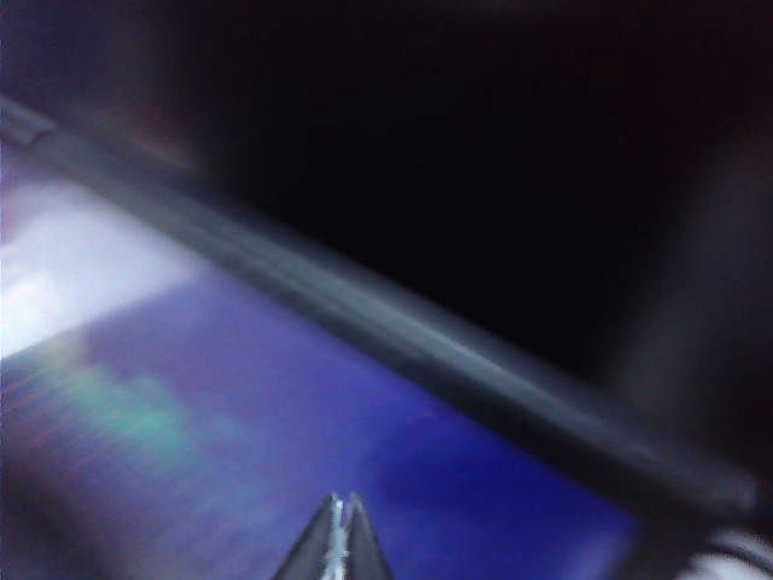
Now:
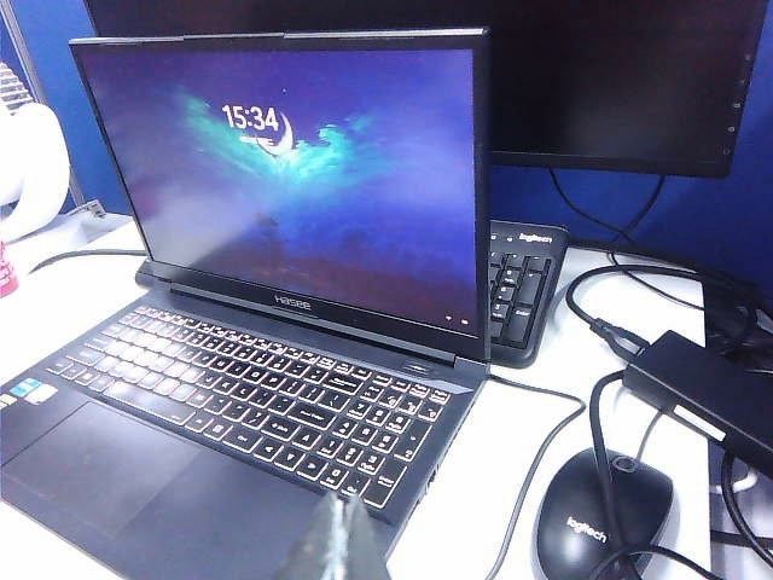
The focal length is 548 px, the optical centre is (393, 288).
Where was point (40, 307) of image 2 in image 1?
out of view
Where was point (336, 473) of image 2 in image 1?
out of view
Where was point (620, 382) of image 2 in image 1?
out of view
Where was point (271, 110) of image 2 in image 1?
out of view
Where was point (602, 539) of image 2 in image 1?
out of view
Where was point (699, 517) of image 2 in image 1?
out of view
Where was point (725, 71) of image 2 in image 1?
out of view
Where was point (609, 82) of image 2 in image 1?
out of view
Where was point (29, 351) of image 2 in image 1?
out of view
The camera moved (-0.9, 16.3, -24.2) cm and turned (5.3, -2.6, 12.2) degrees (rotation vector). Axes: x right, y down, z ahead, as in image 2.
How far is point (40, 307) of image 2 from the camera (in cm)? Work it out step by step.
Same point in image 1: out of view, so can't triangulate
Depth: about 58.6 cm
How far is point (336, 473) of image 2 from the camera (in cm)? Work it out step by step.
Same point in image 1: out of view, so can't triangulate
Depth: about 34.6 cm
